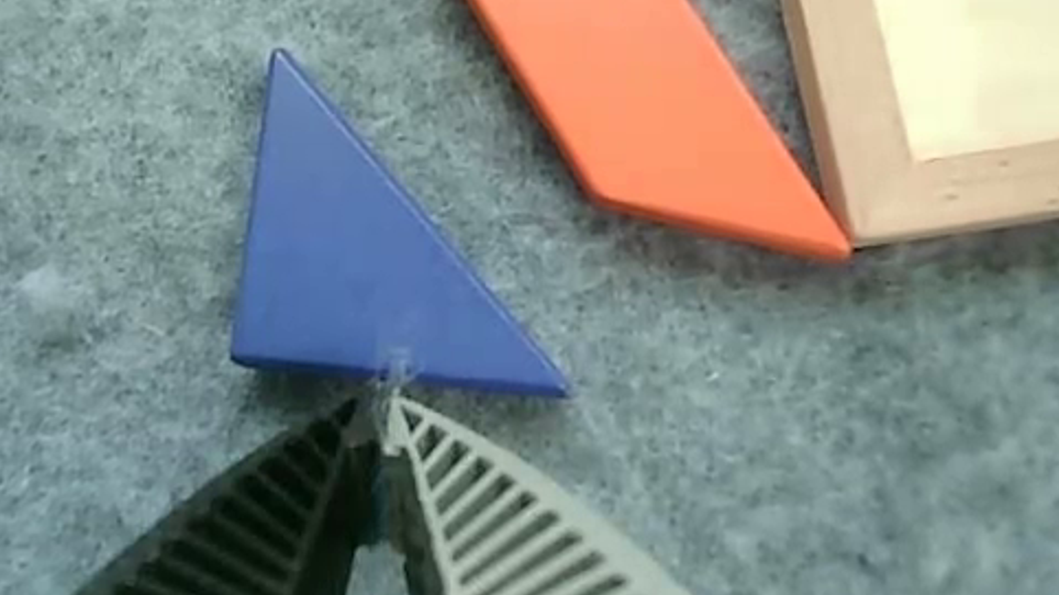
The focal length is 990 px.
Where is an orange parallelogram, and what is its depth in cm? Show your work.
Pixel: (636, 86)
Endpoints: (557, 143), (712, 39)
Span in the image = sqrt((712 - 557)**2 + (143 - 39)**2) = 187 px
Physical span ~ 2.5 cm
Distance from the camera = focal length * physical span / span in the image = 990 * 2.5 / 187 = 13.2 cm
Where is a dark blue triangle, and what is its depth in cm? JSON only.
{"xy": [361, 273], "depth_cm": 13.3}
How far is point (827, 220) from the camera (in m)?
0.130
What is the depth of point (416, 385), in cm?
13.4
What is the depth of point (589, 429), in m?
0.136
